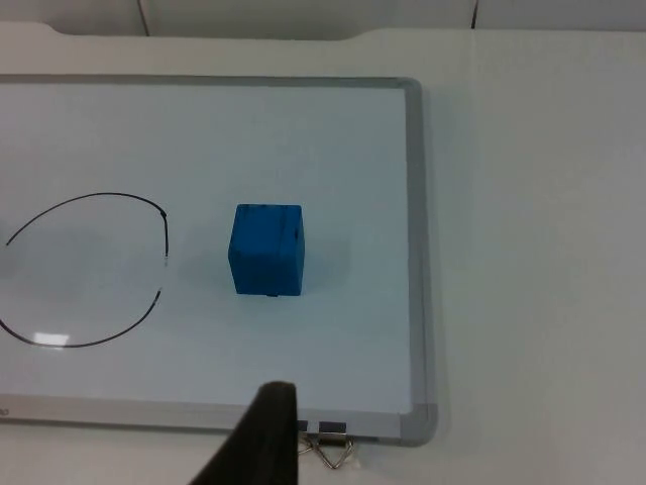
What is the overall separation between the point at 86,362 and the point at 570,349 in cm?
34.2

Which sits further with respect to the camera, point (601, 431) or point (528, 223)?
point (528, 223)

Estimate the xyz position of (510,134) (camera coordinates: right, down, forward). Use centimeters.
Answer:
(17.7, -11.8, 58.2)

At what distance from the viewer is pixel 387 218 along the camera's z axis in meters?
0.516

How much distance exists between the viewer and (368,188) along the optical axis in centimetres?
53.9

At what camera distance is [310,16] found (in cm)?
73.8

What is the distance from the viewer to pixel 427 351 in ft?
1.426

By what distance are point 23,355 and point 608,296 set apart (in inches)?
16.90

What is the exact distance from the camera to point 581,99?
24.03 inches

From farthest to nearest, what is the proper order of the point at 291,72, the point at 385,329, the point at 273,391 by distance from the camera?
the point at 291,72
the point at 385,329
the point at 273,391

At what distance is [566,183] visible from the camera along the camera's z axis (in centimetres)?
53.8

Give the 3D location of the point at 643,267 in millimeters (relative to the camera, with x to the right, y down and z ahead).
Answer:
(246, 5, 476)

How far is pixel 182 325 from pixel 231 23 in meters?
0.451

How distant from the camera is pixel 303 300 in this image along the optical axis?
1.526 feet

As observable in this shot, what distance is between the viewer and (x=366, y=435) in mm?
394

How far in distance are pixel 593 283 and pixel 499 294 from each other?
71mm

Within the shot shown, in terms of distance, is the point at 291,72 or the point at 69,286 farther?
the point at 291,72

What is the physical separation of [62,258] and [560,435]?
395 mm

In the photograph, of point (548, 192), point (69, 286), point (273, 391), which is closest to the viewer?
point (273, 391)

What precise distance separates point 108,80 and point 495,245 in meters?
0.440

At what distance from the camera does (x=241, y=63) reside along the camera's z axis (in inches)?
26.85

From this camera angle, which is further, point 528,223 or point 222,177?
point 222,177

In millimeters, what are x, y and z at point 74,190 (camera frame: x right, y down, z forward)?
(-222, -62, 555)
